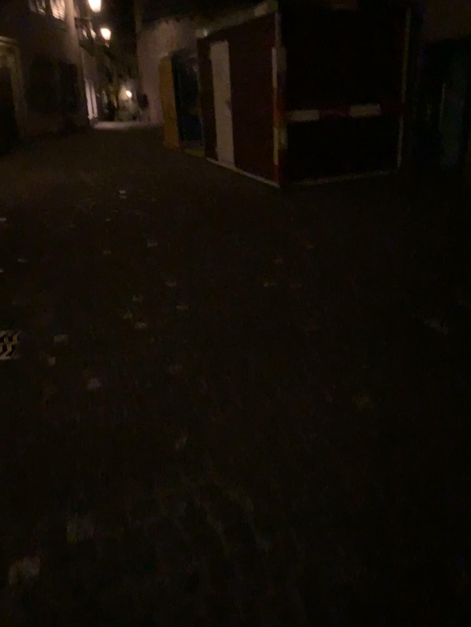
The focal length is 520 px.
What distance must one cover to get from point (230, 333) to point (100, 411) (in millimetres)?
985

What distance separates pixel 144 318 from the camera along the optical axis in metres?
3.48

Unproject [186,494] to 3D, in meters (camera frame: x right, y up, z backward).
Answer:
(-0.18, -0.69, -1.92)

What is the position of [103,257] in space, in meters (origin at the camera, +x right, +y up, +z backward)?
(-1.23, 0.46, -4.88)

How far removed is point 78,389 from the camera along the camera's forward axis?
269 centimetres

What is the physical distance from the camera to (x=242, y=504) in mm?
1865

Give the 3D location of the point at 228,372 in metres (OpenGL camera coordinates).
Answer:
(-0.03, -0.35, -2.75)

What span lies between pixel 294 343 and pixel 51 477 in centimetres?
149

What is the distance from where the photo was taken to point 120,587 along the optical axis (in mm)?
1578

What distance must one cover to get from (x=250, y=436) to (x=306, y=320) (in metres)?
1.20

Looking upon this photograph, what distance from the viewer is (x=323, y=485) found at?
6.35 feet

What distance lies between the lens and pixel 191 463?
2.09m

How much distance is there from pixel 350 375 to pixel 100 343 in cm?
151

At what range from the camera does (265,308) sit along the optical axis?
3.49 meters

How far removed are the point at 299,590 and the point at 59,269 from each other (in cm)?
375

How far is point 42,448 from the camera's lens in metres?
2.24

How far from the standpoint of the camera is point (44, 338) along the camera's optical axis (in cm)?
331
